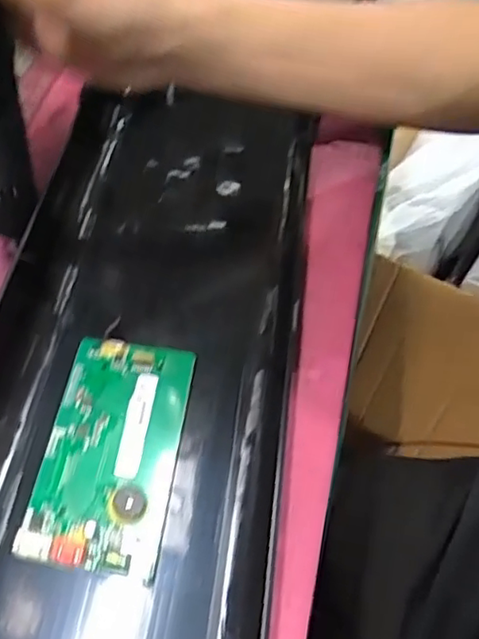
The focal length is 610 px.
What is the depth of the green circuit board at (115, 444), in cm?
28.1
